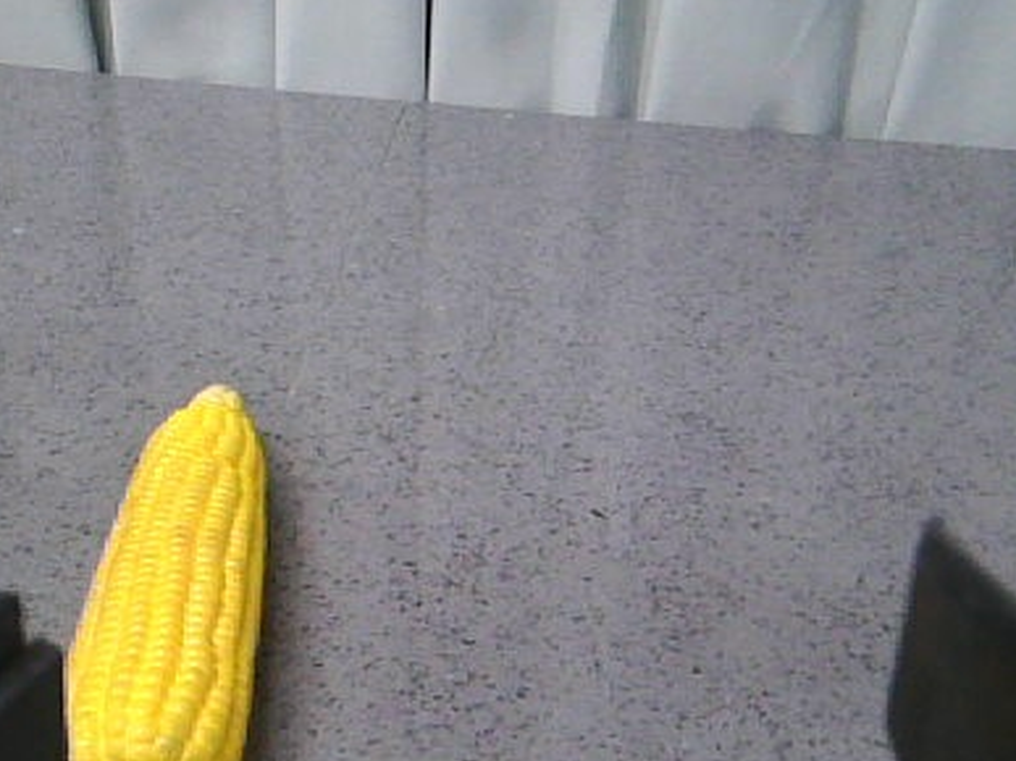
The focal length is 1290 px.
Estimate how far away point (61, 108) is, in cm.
73.4
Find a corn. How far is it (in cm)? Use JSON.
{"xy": [166, 638], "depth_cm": 33.6}
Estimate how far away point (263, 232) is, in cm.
62.4
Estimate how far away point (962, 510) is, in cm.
47.1
